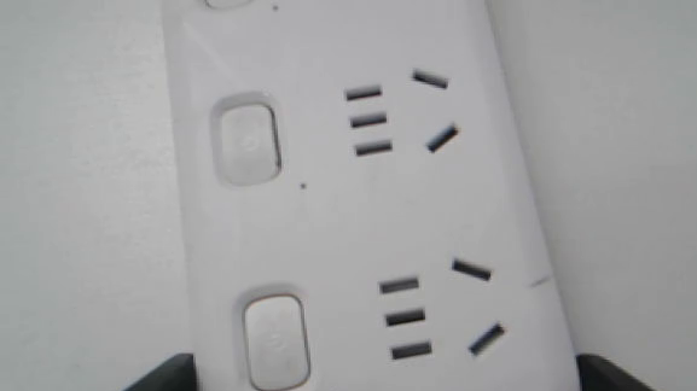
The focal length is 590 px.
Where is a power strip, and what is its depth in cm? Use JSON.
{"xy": [376, 241], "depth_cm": 12.6}
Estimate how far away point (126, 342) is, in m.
0.146
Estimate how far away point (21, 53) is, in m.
0.166
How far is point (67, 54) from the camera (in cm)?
16.6
